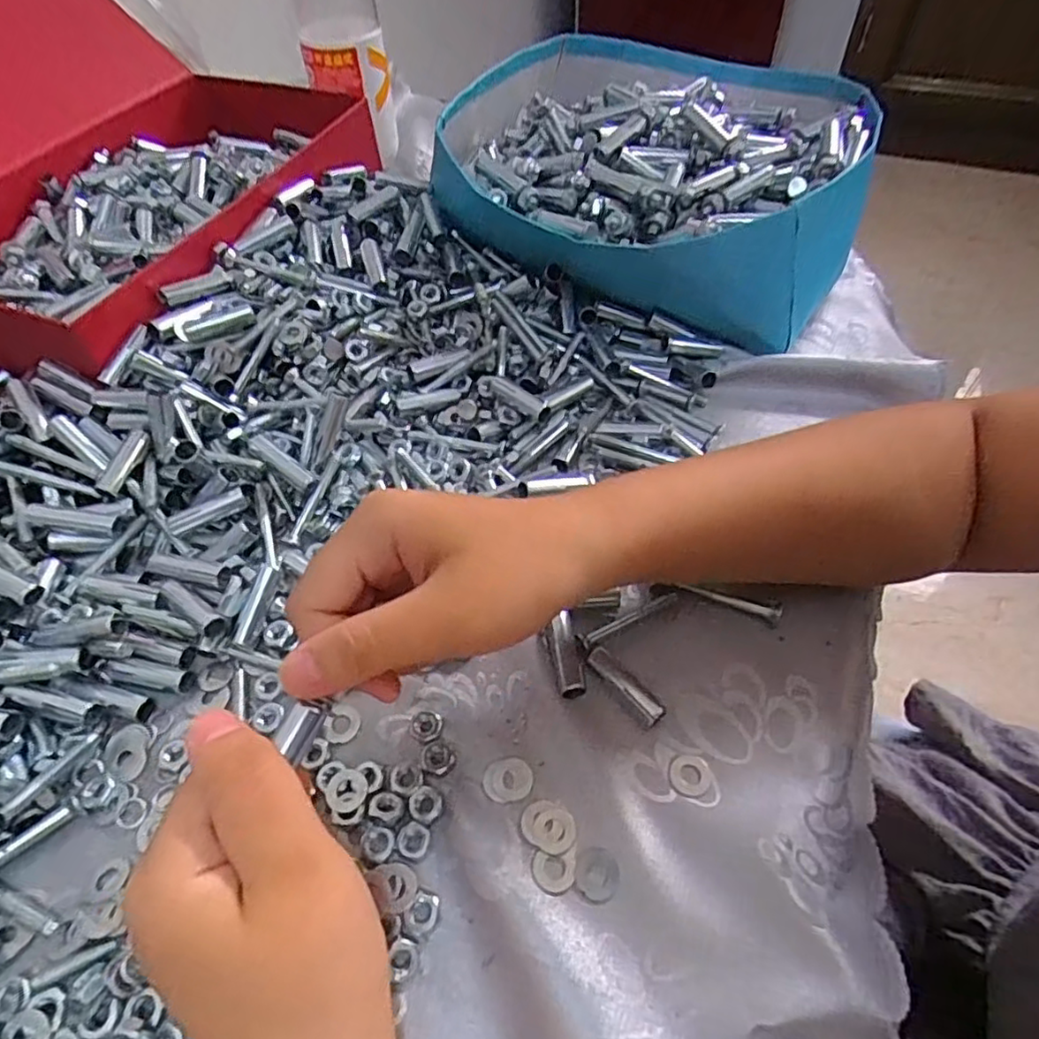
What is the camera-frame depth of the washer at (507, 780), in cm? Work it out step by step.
Edges: (481, 781), (533, 781)
Physical span across the line of sight ≈ 2.1 cm
Span in the image = 533 - 481 = 52 px
Focal length ≈ 640 px
Depth = focal length * physical span / span in the image = 640 * 2.1 / 52 = 25.8 cm
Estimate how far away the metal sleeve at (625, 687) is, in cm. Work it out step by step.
Edges: (591, 651), (659, 721)
Physical span across the line of sight ≈ 4.3 cm
Span in the image = sqrt((659 - 591)^2 + (721 - 651)^2) = 98 px
Depth = focal length * physical span / span in the image = 640 * 4.3 / 98 = 28.1 cm
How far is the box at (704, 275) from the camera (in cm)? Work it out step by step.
Edges: (449, 103), (850, 252)
Physical span across the line of sight ≈ 30.8 cm
Span in the image = sqrt((850 - 449)^2 + (252 - 103)^2) = 428 px
Depth = focal length * physical span / span in the image = 640 * 30.8 / 428 = 46.1 cm
